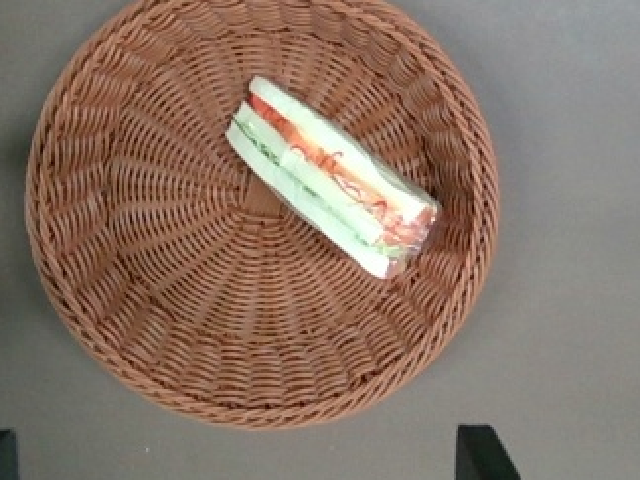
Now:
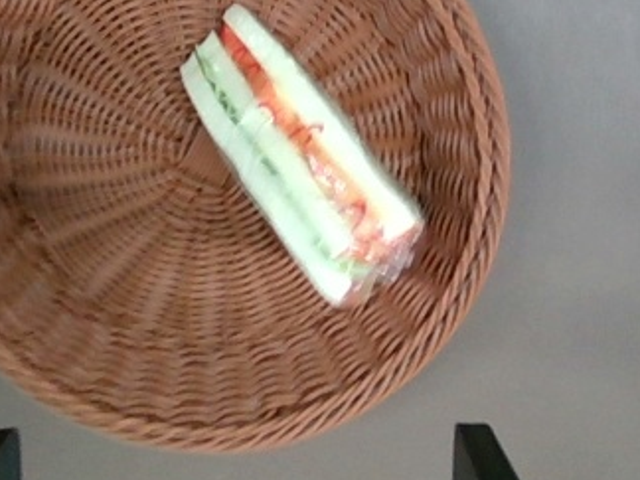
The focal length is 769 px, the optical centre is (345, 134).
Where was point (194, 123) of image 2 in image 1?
[246, 172]
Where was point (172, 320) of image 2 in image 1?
[265, 329]
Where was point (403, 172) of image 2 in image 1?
[415, 171]
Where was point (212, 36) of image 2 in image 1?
[243, 104]
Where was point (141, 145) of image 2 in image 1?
[209, 199]
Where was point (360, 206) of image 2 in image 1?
[382, 203]
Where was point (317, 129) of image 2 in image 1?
[338, 155]
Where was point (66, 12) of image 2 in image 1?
[129, 113]
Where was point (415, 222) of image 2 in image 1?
[426, 205]
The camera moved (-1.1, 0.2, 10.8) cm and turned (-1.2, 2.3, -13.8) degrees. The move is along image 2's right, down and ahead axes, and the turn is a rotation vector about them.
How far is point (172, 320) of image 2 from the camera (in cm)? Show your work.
In image 1: (265, 329)
Lens distortion: small
Without the rotation = (265, 329) rotated by (1.2, -2.3, 13.8) degrees = (192, 285)
Shift in y = 285 - 320 = -35 px
Pixels from centre = 285 - 134 = 151 px
Depth = (focal length * move down - pixels from centre * move ahead) / shift = (769 * 0.2 - 151 * 10.8) / (-35) = (153.8 - 1630.8) / (-35) = -1477 / (-35) = 42.2 cm
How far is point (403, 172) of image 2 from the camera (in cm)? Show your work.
In image 1: (415, 171)
Lens distortion: small
Without the rotation = (415, 171) rotated by (1.2, -2.3, 13.8) degrees = (375, 167)
Shift in x = 375 - 403 = -28 px
Pixels from centre = 375 - 345 = 30 px
Depth = (focal length * move right - pixels from centre * move ahead) / shift = (769 * (-1.1) - 30 * 10.8) / (-28) = (-845.9 - 324) / (-28) = -1169.9 / (-28) = 41.8 cm
